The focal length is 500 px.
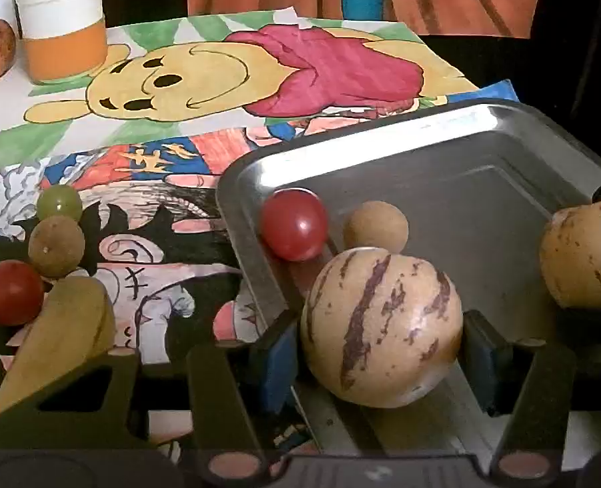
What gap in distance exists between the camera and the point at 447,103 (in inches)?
12.52

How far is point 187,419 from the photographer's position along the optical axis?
0.163 meters

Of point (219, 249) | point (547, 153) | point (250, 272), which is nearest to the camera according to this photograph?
point (250, 272)

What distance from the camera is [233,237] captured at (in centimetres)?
22.1

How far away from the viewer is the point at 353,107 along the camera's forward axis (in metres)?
0.316

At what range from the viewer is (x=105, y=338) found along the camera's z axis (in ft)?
0.549

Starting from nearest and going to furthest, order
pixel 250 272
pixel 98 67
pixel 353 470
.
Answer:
pixel 353 470 → pixel 250 272 → pixel 98 67

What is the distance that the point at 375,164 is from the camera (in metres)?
0.272

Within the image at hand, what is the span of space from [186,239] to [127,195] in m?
0.053

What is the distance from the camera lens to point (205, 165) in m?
0.277

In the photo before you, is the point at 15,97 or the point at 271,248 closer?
the point at 271,248

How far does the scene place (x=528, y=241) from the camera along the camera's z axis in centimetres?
21.8

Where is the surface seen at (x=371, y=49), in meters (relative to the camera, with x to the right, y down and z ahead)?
(0.062, -0.178, 0.428)

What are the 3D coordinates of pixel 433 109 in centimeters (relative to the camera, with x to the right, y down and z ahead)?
(8.1, -8.2, 28.9)

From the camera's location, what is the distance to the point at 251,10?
2.226 ft

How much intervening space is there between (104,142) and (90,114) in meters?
0.051

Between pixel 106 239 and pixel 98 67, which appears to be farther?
pixel 98 67

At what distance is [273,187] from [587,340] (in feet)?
0.559

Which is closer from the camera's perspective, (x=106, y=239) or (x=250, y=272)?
(x=250, y=272)

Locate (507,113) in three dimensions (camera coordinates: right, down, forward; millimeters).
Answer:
(130, -82, 287)

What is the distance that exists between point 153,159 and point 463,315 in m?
0.205

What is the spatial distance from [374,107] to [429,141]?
48mm

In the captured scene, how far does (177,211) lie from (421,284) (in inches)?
6.07
